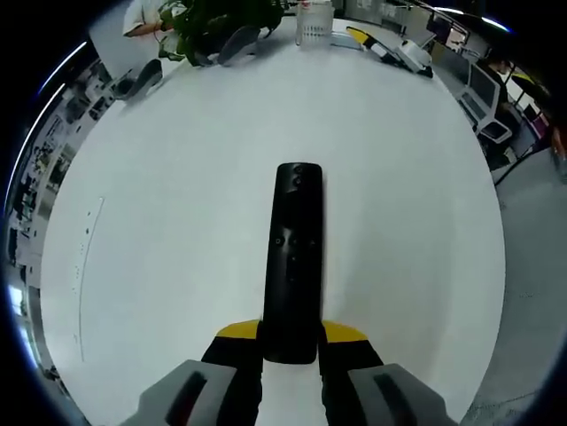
How far away does the surface at (406, 149) sit from the point where this was shot? approx. 16.7 centimetres
What is the Euclidean distance between the surface at (406, 149) and the surface at (344, 79)? approx. 16.2 centimetres
The surface at (226, 126) and the surface at (247, 240): distance? approx. 14.4 centimetres
